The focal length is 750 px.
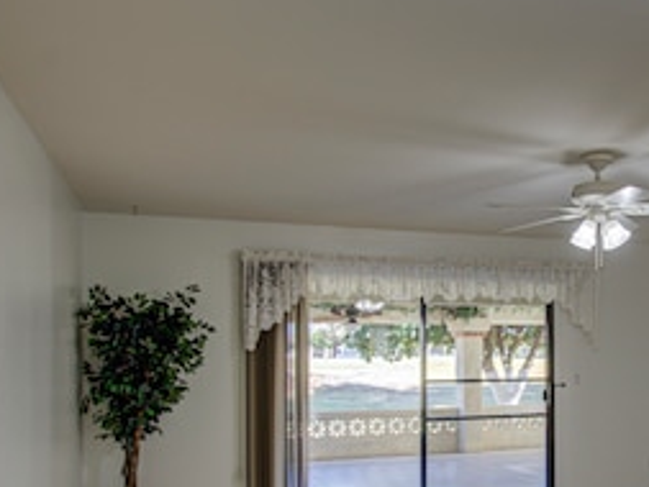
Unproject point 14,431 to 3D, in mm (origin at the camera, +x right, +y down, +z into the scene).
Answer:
(-1237, 795, 3419)

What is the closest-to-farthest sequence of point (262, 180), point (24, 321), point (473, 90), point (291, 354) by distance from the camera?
point (473, 90)
point (24, 321)
point (262, 180)
point (291, 354)

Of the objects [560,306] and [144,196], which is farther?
[560,306]

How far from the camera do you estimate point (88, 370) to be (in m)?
5.47

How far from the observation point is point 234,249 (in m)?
6.14

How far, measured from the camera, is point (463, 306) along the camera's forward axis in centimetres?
643

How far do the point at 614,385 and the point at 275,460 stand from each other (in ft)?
10.1

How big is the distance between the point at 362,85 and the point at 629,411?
4.89m

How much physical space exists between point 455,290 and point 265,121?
10.5ft

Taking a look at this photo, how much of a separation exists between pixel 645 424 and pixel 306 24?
5.55 m

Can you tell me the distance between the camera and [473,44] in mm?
2495

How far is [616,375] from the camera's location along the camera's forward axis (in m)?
6.49

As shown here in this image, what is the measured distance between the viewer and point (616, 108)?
2.97 meters

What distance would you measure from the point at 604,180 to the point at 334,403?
3.36m

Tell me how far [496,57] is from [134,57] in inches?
49.3

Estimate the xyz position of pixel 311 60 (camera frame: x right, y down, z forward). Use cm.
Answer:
(-2, -63, 277)

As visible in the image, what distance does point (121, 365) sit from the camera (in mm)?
5317

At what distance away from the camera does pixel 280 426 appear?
5.90 meters

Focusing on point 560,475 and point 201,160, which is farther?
point 560,475

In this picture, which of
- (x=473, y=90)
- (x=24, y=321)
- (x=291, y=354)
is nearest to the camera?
(x=473, y=90)

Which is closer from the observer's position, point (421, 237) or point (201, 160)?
point (201, 160)

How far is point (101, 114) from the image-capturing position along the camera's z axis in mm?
3594

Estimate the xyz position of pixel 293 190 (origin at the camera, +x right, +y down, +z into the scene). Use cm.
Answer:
(-15, -32, 493)
